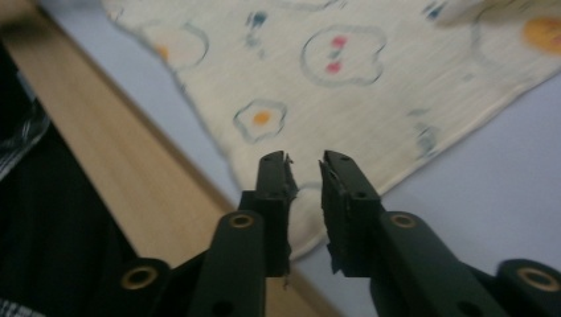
Out of the spot at x=520, y=164 and the spot at x=78, y=119, closest to the camera is the spot at x=520, y=164.
The spot at x=77, y=70 is at a depth of 225 millimetres.
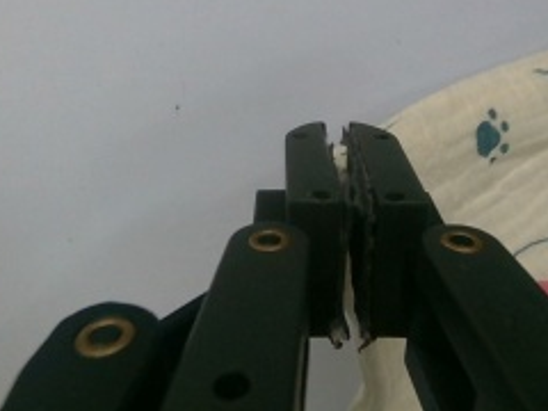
Out of the spot at x=135, y=202 and the spot at x=42, y=35, closest to the camera is the spot at x=135, y=202.
The spot at x=313, y=409 is at a depth of 130 millimetres.
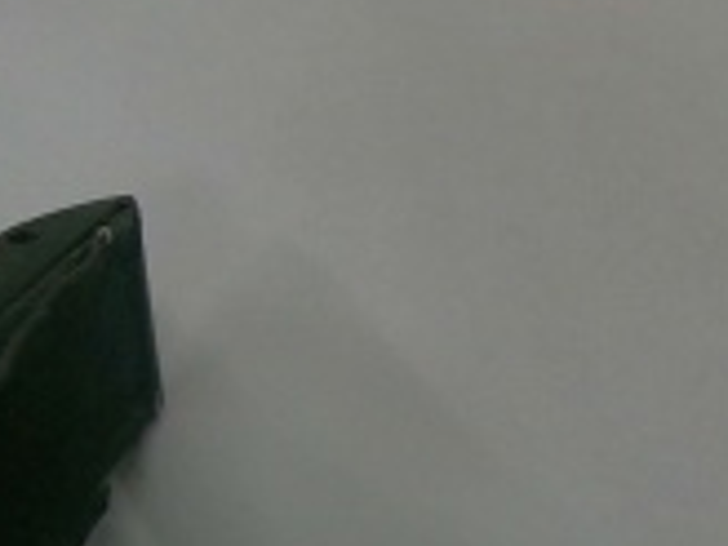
The spot at x=521, y=197 is at a depth of 110 millimetres.
